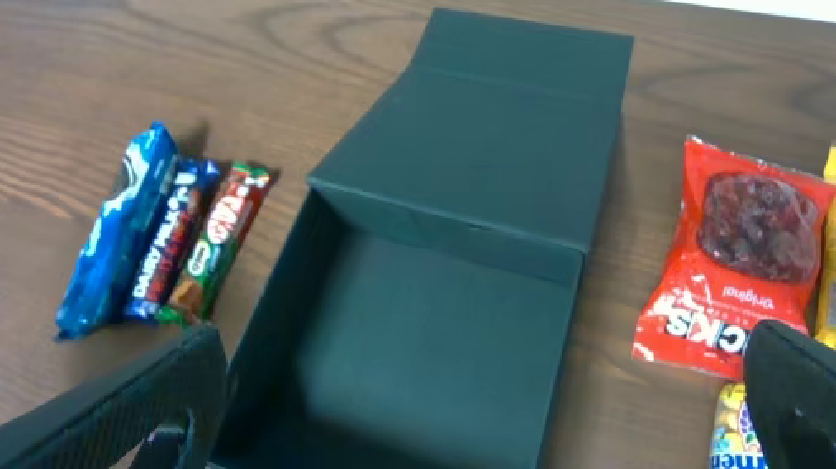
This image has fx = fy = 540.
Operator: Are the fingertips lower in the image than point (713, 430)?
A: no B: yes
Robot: A: no
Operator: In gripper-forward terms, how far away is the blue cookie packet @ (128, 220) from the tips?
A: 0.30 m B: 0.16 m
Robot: A: 0.30 m
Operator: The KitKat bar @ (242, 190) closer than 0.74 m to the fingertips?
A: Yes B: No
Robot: A: Yes
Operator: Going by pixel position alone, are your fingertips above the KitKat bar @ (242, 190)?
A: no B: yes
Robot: A: no
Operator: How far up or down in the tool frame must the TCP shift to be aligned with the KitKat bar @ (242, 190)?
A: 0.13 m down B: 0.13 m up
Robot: A: 0.13 m down
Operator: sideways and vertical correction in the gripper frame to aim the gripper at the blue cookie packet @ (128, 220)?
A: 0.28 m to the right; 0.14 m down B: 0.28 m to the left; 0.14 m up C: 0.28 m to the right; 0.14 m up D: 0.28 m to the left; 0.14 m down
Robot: D: 0.28 m to the left; 0.14 m down
